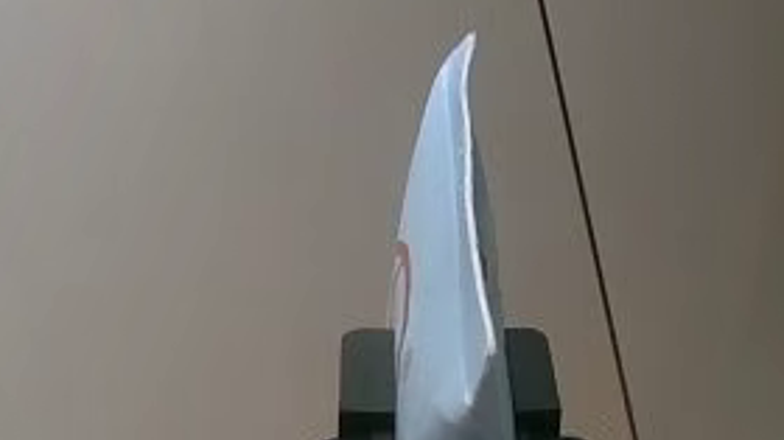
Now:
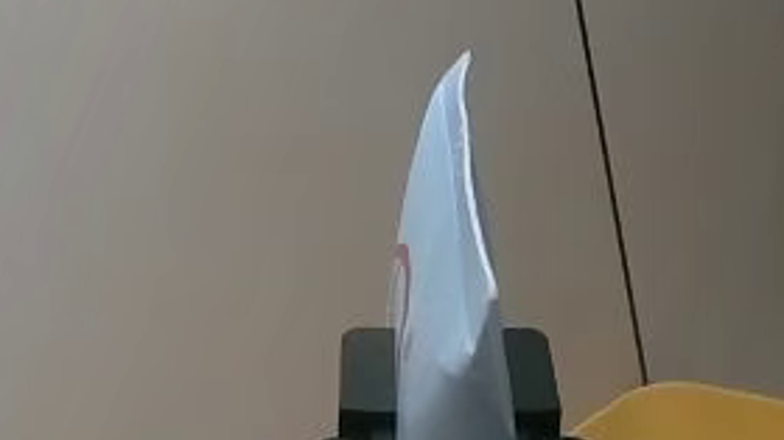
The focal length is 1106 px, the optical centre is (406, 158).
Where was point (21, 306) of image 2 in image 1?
[8, 434]
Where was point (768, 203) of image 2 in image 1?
[757, 277]
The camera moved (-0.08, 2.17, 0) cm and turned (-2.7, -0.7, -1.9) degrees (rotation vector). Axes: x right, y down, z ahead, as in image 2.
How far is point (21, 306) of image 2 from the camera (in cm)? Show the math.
Same point in image 1: (8, 434)
Lens distortion: small
Without the rotation = (8, 434) rotated by (2.7, 0.7, 1.9) degrees = (19, 365)
Parallax in y = 365 − 306 = 59 px
Pixels from centre = 365 − 158 = 207 px
Depth = (focal length × move down − pixels from centre × move ahead) / parallax = (1106 × 2.17 − 207 × 0) / 59 = (2400.02 − 0) / 59 = 2400.02 / 59 = 40.7 cm
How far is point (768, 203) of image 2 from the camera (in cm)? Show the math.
Same point in image 1: (757, 277)
Lens distortion: small
Without the rotation = (757, 277) rotated by (2.7, 0.7, 1.9) degrees = (767, 237)
Parallax in y = 237 − 203 = 34 px
Pixels from centre = 237 − 158 = 79 px
Depth = (focal length × move down − pixels from centre × move ahead) / parallax = (1106 × 2.17 − 79 × 0) / 34 = (2400.02 − 0) / 34 = 2400.02 / 34 = 70.6 cm
